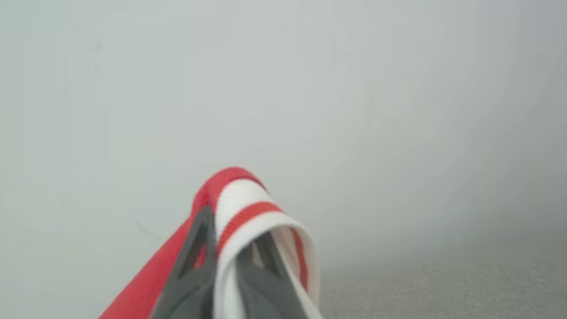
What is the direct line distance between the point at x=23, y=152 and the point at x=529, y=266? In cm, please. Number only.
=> 50.8
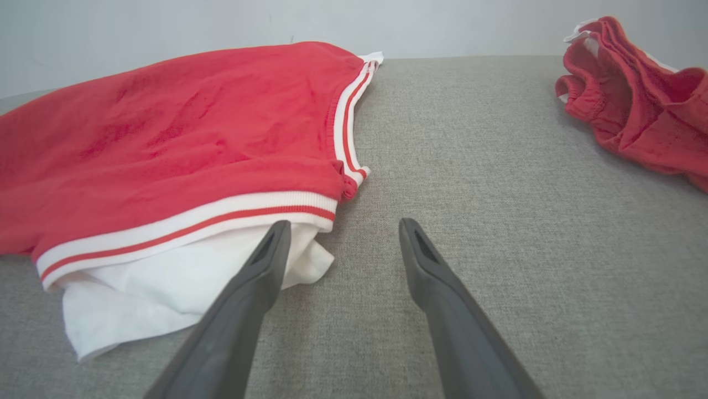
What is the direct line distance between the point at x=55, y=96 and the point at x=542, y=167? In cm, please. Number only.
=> 36.4
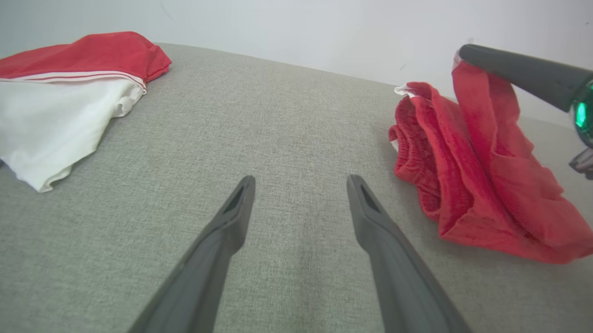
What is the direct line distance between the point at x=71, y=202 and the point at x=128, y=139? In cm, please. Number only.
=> 6.8
